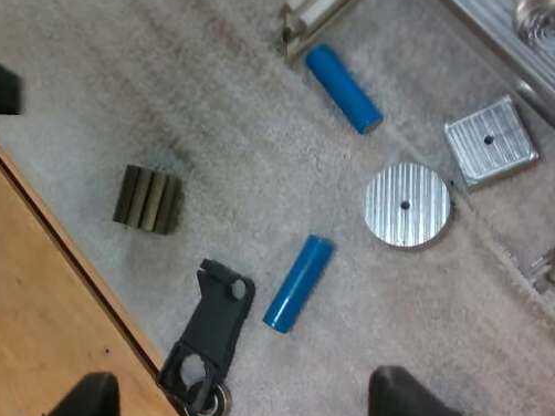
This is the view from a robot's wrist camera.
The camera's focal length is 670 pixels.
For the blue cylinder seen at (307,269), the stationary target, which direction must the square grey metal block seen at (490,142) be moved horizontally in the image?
Left

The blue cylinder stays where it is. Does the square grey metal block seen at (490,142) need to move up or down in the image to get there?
Down

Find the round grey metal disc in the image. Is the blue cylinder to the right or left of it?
Left

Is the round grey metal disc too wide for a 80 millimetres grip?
No

